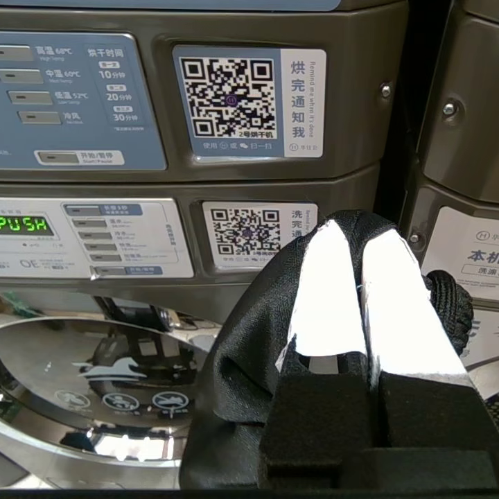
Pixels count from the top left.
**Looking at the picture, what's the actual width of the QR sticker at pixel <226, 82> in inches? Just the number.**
2.4

